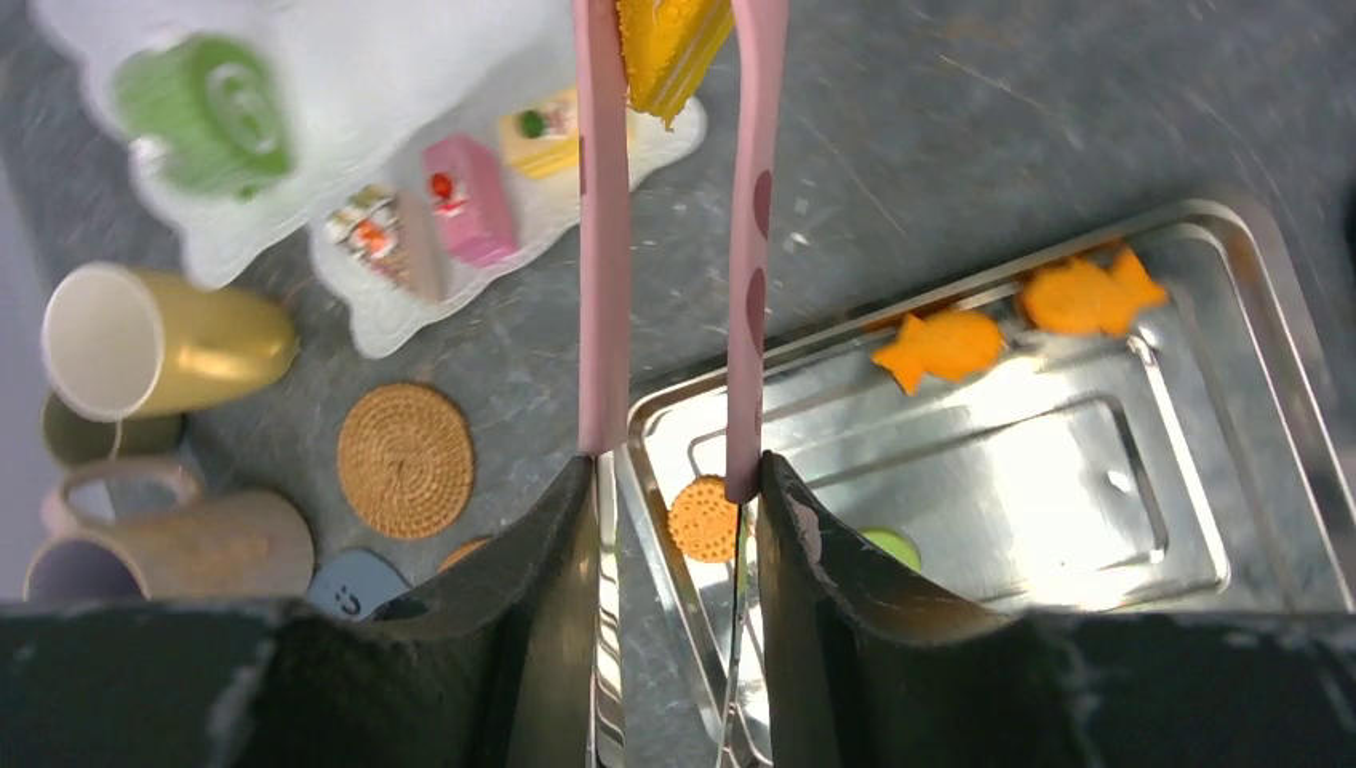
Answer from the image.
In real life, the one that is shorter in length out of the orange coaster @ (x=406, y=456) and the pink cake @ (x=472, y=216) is the pink cake.
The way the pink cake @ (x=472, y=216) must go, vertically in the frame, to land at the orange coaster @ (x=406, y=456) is down.
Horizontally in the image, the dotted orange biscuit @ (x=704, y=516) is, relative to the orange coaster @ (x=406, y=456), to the right.
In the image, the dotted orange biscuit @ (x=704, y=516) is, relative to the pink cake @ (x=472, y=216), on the right.
